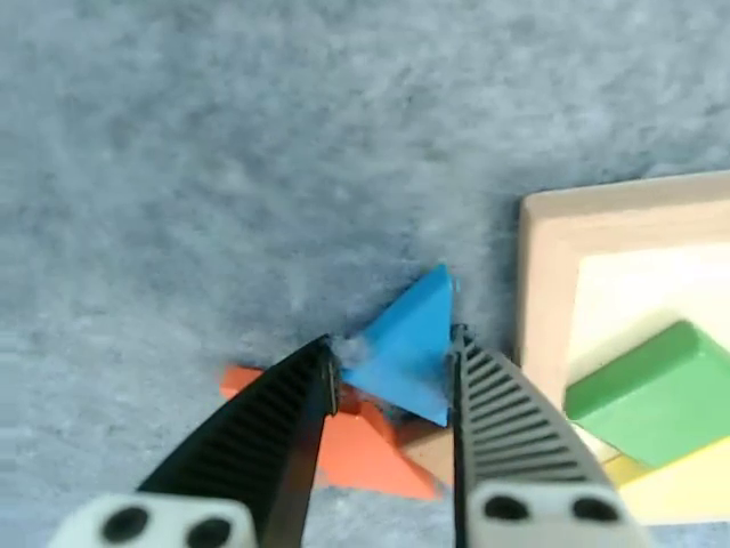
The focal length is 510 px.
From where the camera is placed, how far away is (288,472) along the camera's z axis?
89mm

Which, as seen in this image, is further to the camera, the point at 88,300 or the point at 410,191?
the point at 88,300

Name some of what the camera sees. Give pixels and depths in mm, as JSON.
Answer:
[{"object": "blue triangle", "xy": [405, 331], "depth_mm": 109}, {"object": "wooden tray", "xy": [549, 285], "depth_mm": 102}, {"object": "orange triangle", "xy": [358, 451], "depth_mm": 134}]

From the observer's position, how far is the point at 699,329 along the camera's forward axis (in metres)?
0.112

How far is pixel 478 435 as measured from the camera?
0.291 ft

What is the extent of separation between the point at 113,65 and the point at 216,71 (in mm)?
15

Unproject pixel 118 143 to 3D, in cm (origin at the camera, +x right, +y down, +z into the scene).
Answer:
(-4.1, -2.2, 8.6)

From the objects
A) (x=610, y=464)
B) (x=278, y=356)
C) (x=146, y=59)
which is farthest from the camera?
(x=610, y=464)

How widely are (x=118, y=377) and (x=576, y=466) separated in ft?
0.347

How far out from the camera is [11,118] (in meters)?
0.083

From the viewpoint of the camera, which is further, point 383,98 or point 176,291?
point 176,291

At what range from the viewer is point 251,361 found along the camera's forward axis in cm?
12.4

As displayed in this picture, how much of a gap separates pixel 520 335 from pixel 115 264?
0.086 meters

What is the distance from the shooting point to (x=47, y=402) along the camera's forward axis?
0.446 feet

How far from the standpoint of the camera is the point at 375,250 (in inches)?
3.95

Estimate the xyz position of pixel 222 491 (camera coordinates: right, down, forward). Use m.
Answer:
(-0.022, 0.034, 0.082)

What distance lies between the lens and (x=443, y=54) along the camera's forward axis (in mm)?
76
